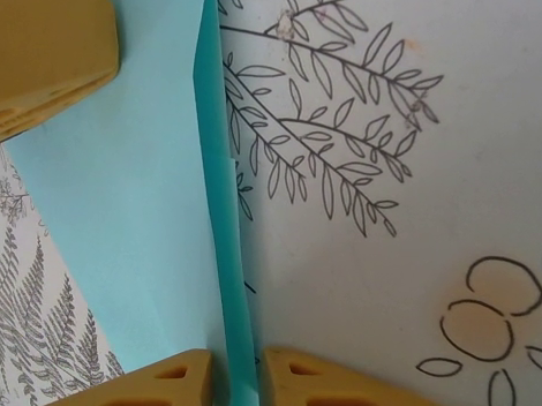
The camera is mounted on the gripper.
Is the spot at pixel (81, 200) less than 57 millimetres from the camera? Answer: No
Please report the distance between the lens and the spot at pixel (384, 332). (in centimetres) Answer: 8 centimetres
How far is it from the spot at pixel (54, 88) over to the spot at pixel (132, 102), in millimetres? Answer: 20 millimetres
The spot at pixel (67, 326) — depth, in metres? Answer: 0.15 metres
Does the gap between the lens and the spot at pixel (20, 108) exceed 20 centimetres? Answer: No
